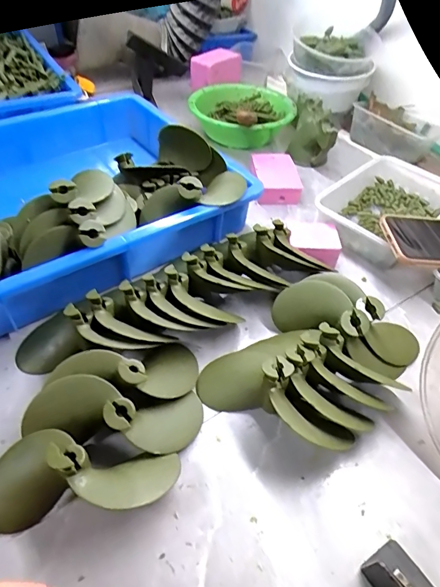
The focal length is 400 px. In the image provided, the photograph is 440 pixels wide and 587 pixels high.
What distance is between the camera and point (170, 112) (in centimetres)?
80.7

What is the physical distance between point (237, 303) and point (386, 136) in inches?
18.57

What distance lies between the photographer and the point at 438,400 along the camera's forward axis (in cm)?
34.4

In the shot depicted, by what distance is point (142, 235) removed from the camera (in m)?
0.438

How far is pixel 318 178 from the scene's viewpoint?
2.269ft

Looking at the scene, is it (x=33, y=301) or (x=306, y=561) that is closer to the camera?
(x=306, y=561)

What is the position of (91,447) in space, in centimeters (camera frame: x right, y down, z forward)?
(-11.7, 14.1, 36.2)

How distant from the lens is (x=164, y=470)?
32.3 centimetres

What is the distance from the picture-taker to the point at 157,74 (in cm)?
84.4

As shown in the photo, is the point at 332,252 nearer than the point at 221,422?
No

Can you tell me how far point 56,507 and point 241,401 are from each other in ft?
0.595

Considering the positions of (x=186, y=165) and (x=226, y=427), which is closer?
(x=226, y=427)

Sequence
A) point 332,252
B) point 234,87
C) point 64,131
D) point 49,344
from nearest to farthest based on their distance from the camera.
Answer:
1. point 49,344
2. point 332,252
3. point 64,131
4. point 234,87

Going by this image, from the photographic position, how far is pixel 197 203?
480 millimetres

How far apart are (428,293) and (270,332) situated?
0.227 m

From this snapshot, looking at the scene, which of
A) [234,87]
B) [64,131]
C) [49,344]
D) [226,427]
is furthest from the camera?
[234,87]

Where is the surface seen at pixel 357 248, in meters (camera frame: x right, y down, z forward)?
(0.191, -0.062, 0.549)

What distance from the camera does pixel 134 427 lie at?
0.335m

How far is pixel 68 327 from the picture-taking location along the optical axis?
16.67 inches

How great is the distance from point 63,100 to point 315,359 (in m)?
0.618

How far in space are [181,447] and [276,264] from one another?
26.3 cm

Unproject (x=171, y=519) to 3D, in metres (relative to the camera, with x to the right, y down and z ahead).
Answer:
(-0.039, 0.183, 0.321)

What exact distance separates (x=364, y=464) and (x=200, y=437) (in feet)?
0.497
